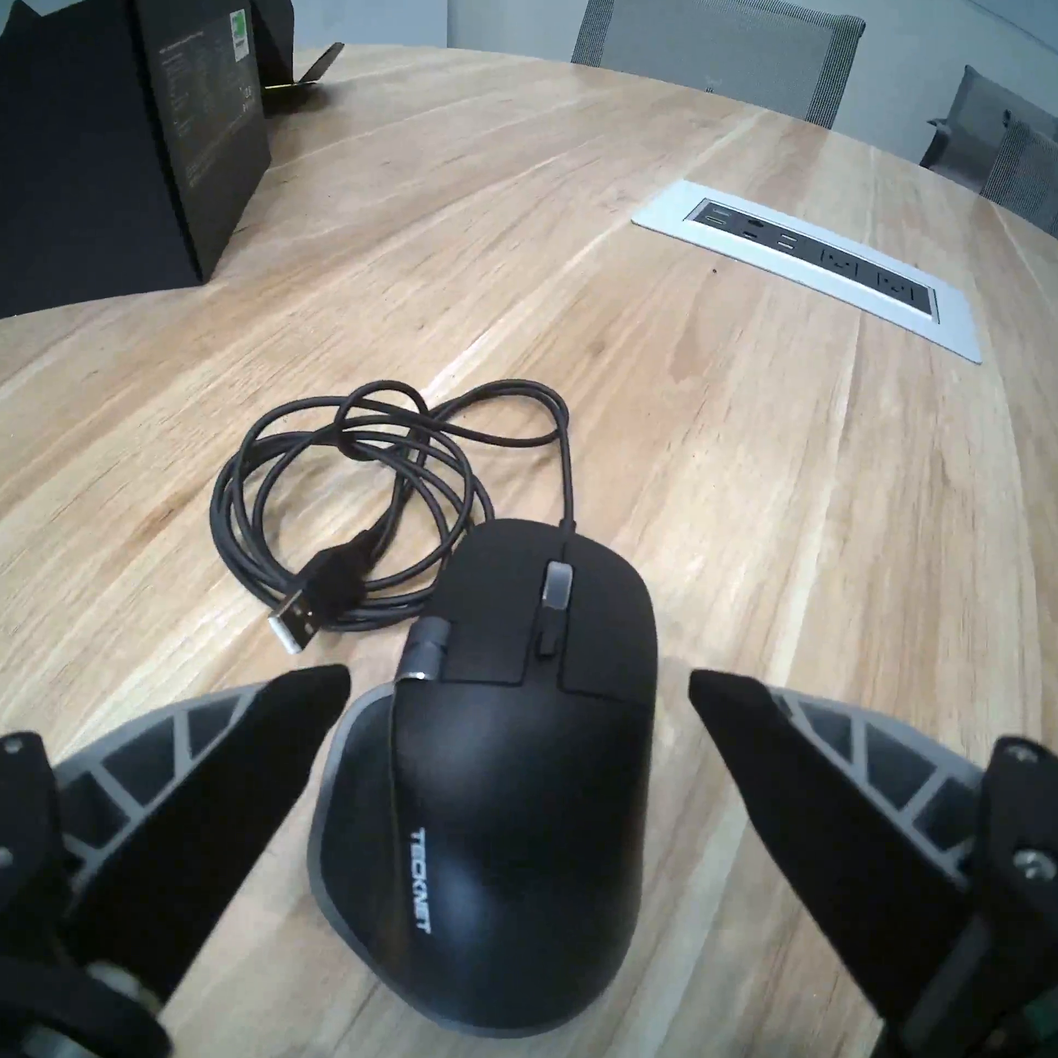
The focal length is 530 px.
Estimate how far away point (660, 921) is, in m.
0.12
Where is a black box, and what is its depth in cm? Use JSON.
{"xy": [84, 160], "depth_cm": 19.9}
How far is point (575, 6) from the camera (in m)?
1.91
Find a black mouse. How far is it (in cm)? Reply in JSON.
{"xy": [474, 855], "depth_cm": 9.1}
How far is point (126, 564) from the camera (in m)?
0.17
